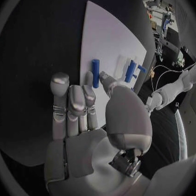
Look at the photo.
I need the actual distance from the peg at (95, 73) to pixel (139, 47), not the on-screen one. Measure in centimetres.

Roughly 23.1 cm.

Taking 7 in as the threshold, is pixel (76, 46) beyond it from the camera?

No.

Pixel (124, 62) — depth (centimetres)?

Roughly 18.0 cm.

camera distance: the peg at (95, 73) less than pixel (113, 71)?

Yes.

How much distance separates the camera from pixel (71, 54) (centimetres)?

Roughly 8.7 cm.

